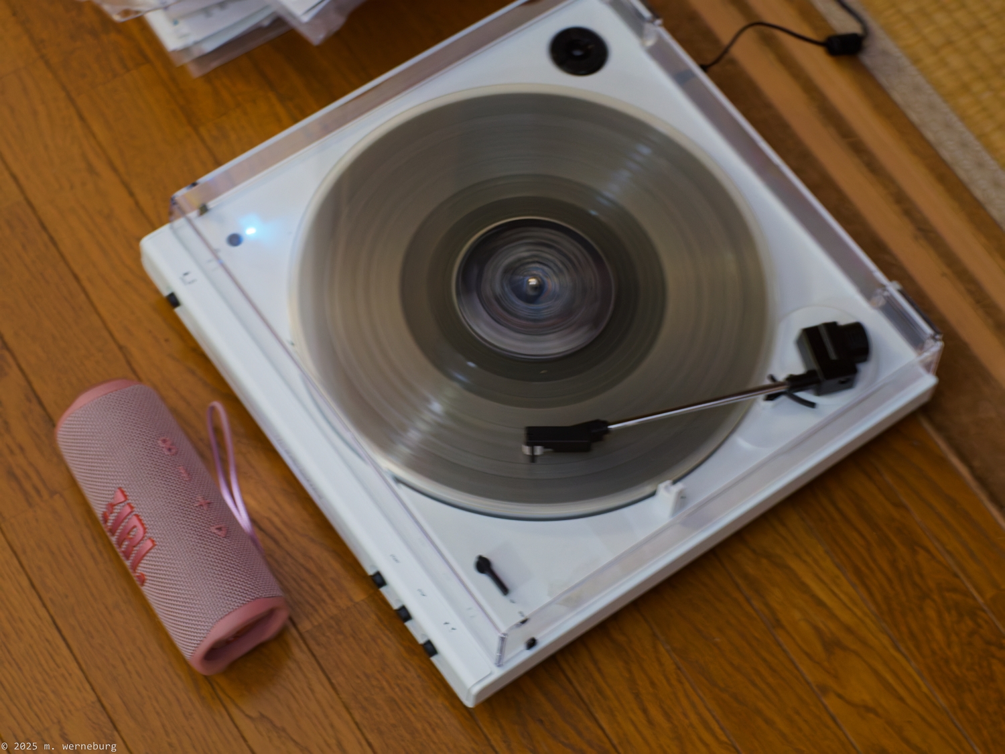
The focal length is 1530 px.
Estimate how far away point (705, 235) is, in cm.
92.9
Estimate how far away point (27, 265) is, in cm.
102.1
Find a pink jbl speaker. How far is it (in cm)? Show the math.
Position in the image: (173, 521)
Endpoints: (92, 388), (249, 649)
Span in the image = √((249 − 92)² + (649 − 388)²) = 305 px
Actual span ≈ 18.3 cm
Distance = focal length × actual span / span in the image = 1530 × 18.3 / 305 = 91.8 cm
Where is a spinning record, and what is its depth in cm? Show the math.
Position in the image: (530, 295)
Endpoints: (297, 271), (771, 320)
Span in the image = √((771 − 297)² + (320 − 271)²) = 477 px
Actual span ≈ 28.7 cm
Distance = focal length × actual span / span in the image = 1530 × 28.7 / 477 = 92.1 cm
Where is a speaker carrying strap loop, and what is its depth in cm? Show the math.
Position in the image: (232, 462)
Endpoints: (210, 404), (260, 551)
Span in the image = √((260 − 210)² + (551 − 404)²) = 155 px
Actual span ≈ 9.8 cm
Distance = focal length × actual span / span in the image = 1530 × 9.8 / 155 = 96.7 cm
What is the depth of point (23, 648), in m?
0.942
